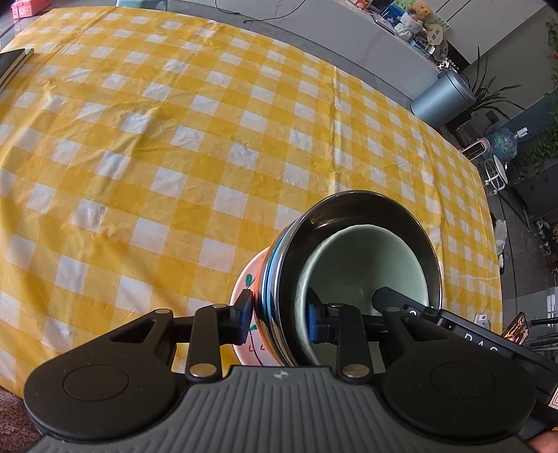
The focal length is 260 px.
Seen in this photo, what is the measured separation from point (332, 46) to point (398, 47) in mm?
387

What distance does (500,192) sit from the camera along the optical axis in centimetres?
177.0

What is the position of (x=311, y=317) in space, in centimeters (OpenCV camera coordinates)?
(1.4, 3.7, 10.8)

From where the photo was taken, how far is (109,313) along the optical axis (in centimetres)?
17.2

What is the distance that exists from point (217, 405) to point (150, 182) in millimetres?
220

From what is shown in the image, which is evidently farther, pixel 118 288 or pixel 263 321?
pixel 118 288

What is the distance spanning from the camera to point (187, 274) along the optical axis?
8.26 inches

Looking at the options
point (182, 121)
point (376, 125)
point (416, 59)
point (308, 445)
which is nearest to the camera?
point (308, 445)

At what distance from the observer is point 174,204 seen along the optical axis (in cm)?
22.3

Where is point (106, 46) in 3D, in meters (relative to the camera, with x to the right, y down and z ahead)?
(-0.249, -0.269, 0.237)

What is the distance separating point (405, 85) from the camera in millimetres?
1308

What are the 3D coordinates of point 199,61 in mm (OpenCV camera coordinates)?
(-110, -234, 287)

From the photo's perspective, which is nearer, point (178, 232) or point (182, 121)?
point (178, 232)

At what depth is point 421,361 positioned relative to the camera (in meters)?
0.058

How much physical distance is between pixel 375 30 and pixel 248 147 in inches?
53.79

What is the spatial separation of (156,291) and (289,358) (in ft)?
0.443

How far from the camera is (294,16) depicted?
3.334 feet

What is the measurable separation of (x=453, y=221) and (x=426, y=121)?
1.254 meters

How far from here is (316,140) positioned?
320 millimetres

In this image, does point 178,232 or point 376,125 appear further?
point 376,125

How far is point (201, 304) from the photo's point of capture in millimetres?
207

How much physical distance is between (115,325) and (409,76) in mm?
1759

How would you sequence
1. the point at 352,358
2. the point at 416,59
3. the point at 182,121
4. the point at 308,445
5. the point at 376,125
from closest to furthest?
the point at 308,445
the point at 352,358
the point at 182,121
the point at 376,125
the point at 416,59
